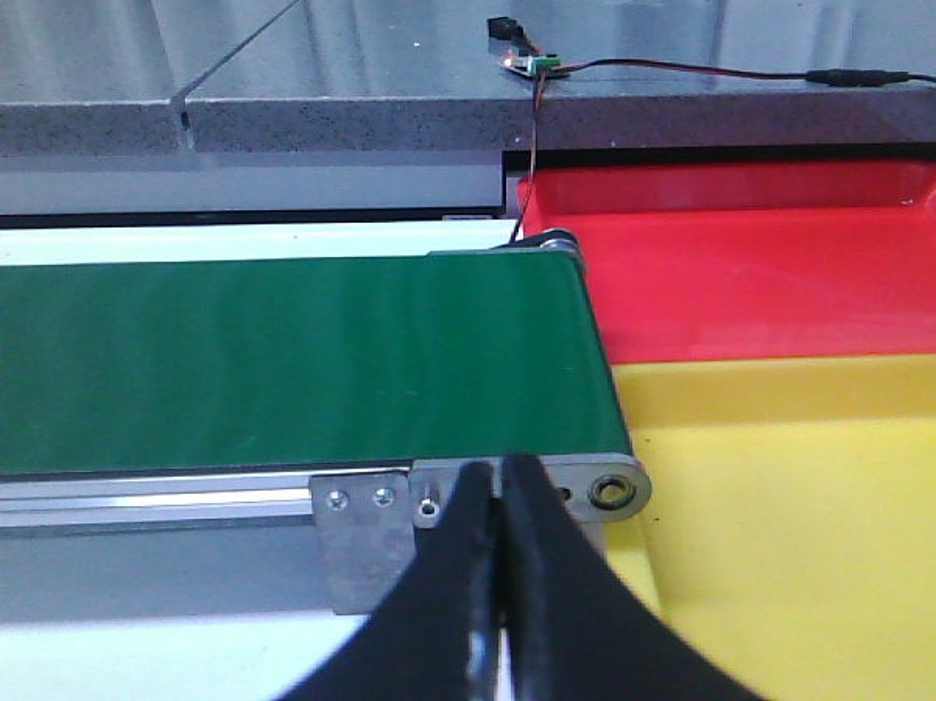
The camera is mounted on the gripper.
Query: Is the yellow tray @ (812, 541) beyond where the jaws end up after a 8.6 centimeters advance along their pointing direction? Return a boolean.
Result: true
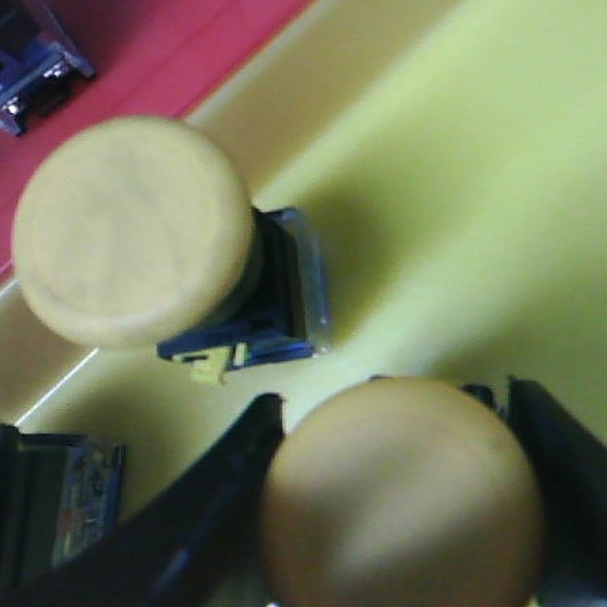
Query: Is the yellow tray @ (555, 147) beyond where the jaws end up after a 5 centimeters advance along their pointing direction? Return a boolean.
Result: true
